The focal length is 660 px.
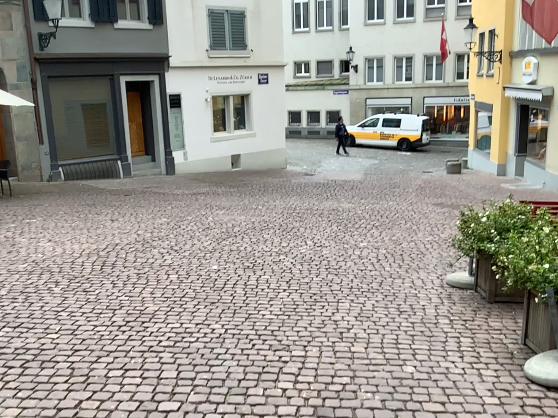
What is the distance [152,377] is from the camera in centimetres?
405

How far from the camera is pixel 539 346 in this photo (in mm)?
4276

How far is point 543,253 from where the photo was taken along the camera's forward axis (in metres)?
4.44

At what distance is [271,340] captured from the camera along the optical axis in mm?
4825

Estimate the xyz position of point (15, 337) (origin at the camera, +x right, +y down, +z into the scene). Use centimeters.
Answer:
(-193, 95, 485)

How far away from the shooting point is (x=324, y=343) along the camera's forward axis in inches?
188

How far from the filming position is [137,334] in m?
4.92

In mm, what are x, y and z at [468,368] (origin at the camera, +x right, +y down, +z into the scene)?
(1235, 1045, 4290)

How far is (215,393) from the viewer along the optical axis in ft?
12.6

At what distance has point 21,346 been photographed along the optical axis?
4626 mm

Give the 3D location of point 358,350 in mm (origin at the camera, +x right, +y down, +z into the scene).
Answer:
(565, 1000, 4659)

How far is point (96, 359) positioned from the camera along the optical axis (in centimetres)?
437
